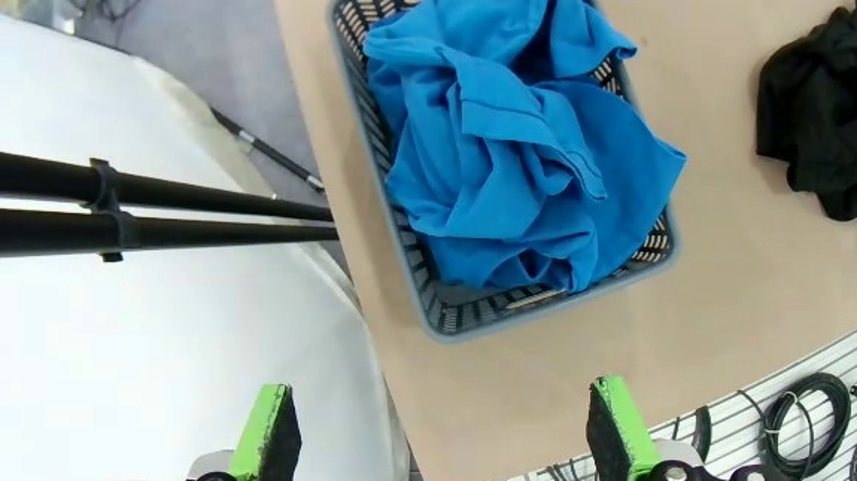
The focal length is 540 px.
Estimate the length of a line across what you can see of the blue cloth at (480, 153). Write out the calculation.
True size ≈ 19.9 cm
Endpoints: (390, 195), (613, 94)
Size in the image = √((613 - 390)² + (195 - 94)²) = 245 px
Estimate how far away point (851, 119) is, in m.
0.487
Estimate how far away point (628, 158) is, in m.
0.414
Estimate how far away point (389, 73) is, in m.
0.436
